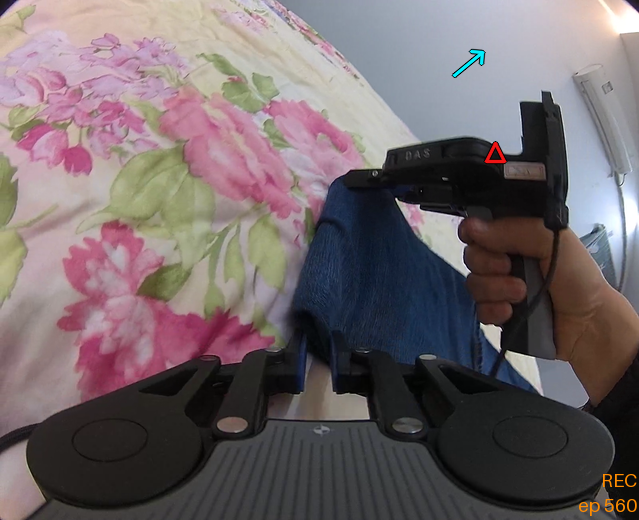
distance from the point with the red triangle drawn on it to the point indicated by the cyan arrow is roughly 171.4 centimeters
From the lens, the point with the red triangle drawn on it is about 14.8 centimeters away.
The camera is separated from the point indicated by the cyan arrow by 115.8 centimeters.
